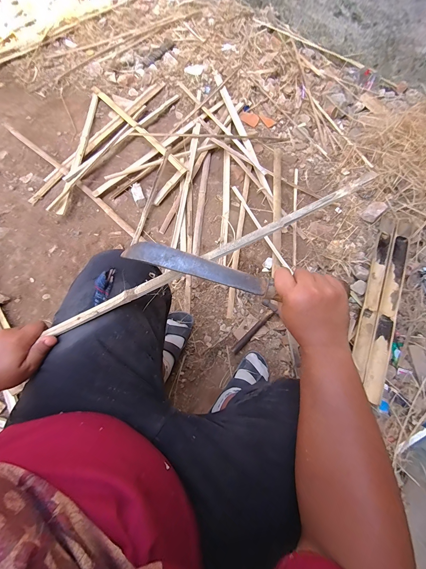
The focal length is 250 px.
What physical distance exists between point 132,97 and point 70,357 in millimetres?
1373

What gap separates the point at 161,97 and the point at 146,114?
15.0 centimetres

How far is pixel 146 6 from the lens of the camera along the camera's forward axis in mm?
1597

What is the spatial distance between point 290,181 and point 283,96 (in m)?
0.520

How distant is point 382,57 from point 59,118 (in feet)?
5.822

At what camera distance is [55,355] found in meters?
0.400

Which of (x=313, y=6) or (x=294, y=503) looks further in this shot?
(x=313, y=6)

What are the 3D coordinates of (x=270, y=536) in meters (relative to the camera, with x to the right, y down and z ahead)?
(0.065, 0.281, 0.278)

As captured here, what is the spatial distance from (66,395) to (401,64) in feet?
6.963

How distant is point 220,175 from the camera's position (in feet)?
3.619

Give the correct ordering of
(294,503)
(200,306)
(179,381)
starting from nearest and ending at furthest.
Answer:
(294,503) < (179,381) < (200,306)

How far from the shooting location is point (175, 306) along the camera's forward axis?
33.63 inches

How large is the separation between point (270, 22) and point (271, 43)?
0.886 ft

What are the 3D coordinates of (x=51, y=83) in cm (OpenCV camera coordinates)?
(-83.6, -103.8, 130.2)

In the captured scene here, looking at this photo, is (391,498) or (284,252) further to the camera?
(284,252)

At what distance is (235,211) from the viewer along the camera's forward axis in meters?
1.028

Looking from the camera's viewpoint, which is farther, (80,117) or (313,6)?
(313,6)

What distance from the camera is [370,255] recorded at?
0.989 m

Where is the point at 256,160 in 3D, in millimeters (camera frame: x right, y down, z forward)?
(198, -559, 1125)

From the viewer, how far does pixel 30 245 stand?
3.006 feet

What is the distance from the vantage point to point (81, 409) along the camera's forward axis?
0.377 meters

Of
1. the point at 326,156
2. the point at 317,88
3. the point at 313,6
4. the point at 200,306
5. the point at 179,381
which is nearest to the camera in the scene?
the point at 179,381

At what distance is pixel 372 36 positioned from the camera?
1.384 meters
